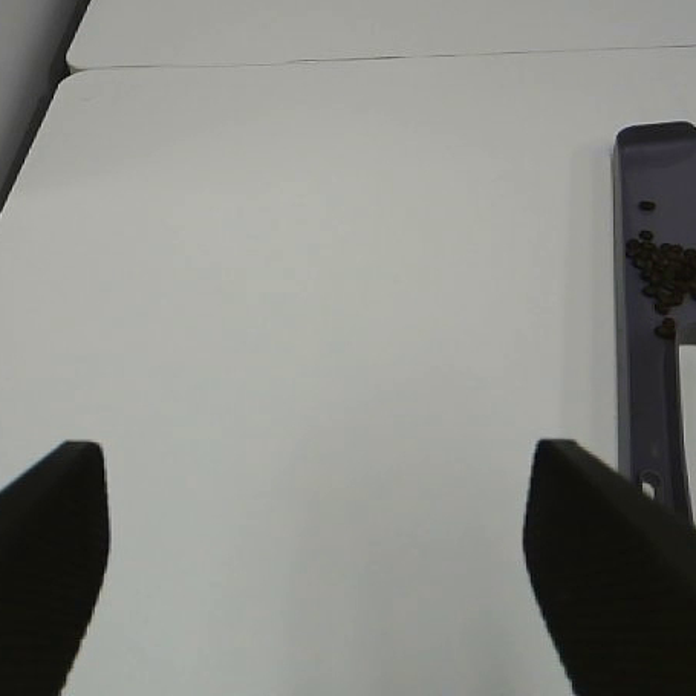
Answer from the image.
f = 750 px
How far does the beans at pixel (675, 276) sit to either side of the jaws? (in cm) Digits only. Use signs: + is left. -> -23.8
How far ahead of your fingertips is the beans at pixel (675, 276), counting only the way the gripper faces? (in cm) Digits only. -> 36.2
